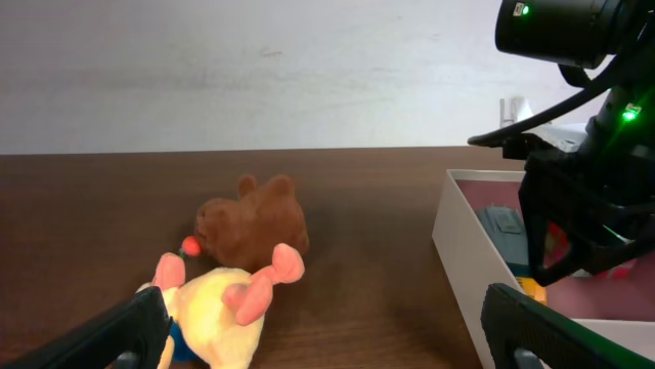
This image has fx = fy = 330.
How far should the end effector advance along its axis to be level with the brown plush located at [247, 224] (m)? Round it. About 0.20 m, forward only.
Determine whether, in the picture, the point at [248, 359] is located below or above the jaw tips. The point at [248, 359] appears below the jaw tips in the picture.
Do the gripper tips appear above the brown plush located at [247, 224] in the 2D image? No.
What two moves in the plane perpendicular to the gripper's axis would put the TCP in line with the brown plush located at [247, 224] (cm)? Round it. It's 8 cm to the left and 10 cm down.
